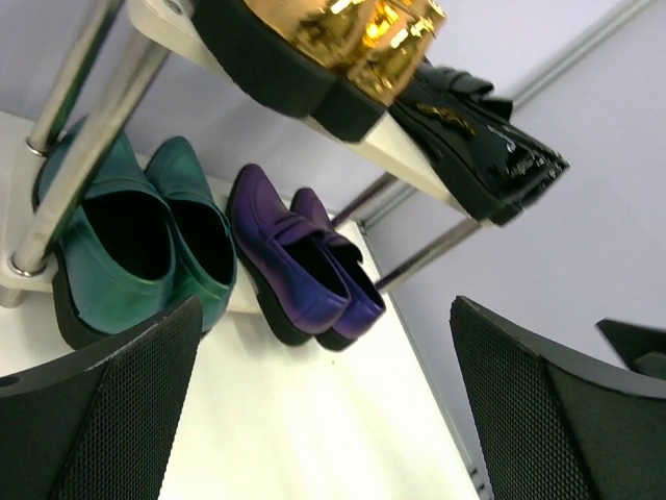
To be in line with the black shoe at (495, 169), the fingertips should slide 18 centimeters to the right.
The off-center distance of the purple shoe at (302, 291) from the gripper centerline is 4 centimeters to the left.
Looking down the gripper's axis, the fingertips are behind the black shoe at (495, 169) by 26 centimeters.
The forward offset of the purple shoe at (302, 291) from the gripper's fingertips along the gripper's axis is 22 centimeters.
